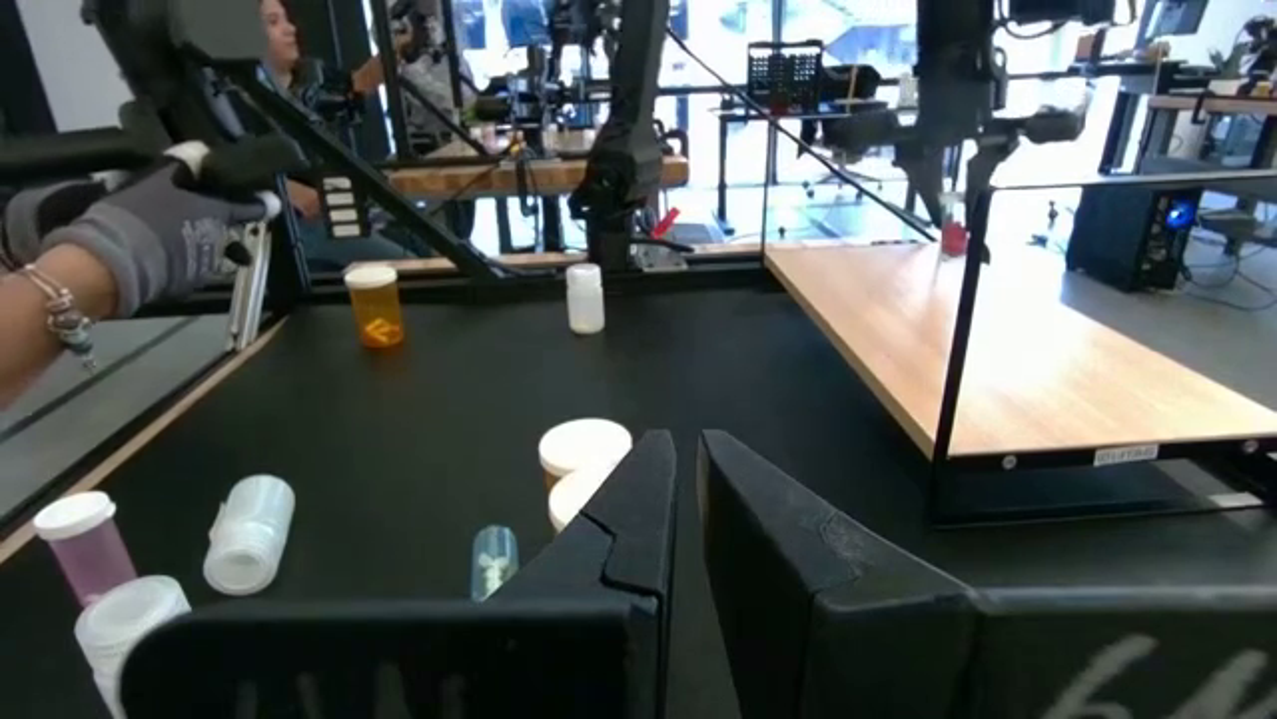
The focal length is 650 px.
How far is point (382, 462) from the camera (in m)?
0.443
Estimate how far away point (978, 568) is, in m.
0.331
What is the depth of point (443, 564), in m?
0.351
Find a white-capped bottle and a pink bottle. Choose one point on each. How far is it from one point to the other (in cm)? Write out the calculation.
White-capped bottle: pixel (587, 320), depth ≈ 62.6 cm
Pink bottle: pixel (76, 530), depth ≈ 25.1 cm
Difference across the image ≈ 20.0 cm
Depth difference = 62.6 - 25.1 = 37.5 cm
Total distance = √(difference across the image² + depth difference²) = √(20.0² + 37.5²) = 42.5 cm
